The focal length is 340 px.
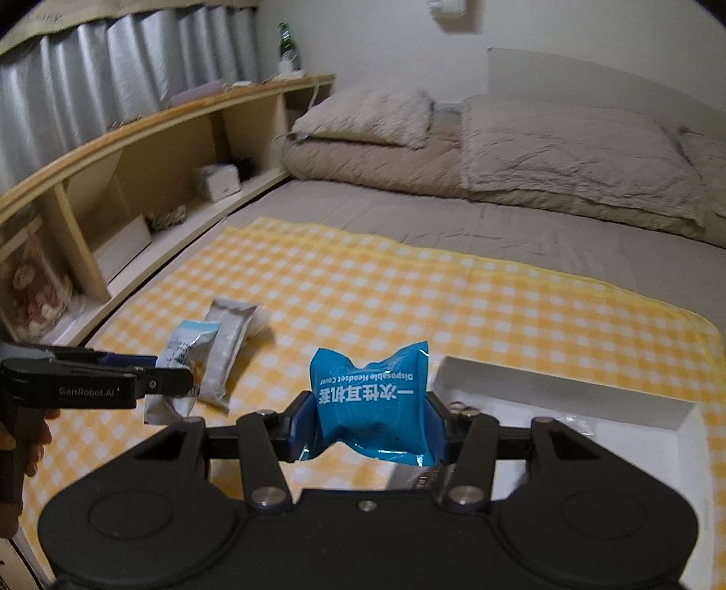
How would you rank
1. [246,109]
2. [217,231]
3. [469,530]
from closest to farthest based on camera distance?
[469,530] → [217,231] → [246,109]

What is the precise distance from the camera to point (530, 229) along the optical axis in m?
0.636

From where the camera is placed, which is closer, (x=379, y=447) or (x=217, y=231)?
(x=379, y=447)

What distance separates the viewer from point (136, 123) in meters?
0.441

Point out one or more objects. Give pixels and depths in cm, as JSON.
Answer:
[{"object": "white divided box", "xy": [567, 400], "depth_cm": 30.7}, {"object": "tissue box", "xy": [218, 182], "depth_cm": 78.3}, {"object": "blue headset-cover packet", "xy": [370, 400], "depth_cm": 12.3}]

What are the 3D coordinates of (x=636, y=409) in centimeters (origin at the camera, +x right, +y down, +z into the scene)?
(28.9, 10.3, 27.4)

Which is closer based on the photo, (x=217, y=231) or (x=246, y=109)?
(x=217, y=231)

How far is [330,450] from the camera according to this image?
0.322m

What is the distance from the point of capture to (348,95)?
852 millimetres

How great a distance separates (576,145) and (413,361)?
86.5 cm

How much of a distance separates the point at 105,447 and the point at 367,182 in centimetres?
81.0

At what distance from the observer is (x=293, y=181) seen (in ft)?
3.090

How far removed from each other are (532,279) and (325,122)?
697 millimetres

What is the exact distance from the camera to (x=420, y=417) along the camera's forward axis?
121 mm

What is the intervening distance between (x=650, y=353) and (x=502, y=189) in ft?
1.702

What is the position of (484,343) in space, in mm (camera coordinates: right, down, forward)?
(146, 36, 417)

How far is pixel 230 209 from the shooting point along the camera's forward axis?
2.502ft

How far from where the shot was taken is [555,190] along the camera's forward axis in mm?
682
